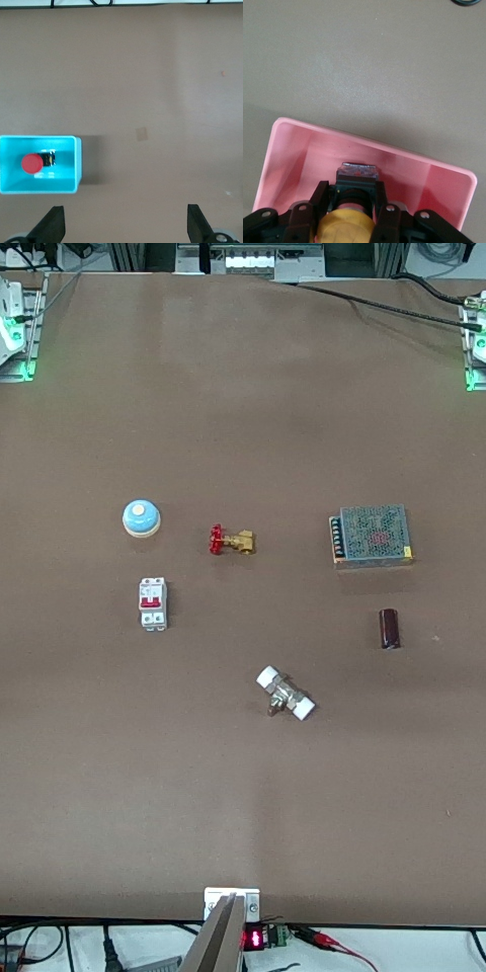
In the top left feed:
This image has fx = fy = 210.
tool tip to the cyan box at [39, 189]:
12.2 in
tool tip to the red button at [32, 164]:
11.1 in
